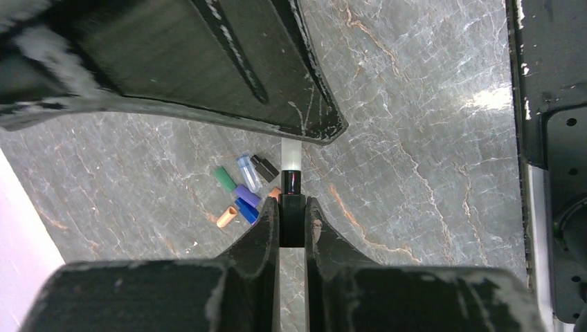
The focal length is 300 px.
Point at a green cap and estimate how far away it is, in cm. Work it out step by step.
Position in the image: (221, 176)
Endpoints: (216, 168), (233, 189)
Apparent size = sqrt((233 - 216)^2 + (189 - 168)^2) = 27 px
True size ≈ 3.1 cm
Distance from the camera = focal length * true size / apparent size = 300 * 3.1 / 27 = 34.4 cm
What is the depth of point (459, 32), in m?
0.23
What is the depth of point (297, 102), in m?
0.10
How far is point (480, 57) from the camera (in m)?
0.23
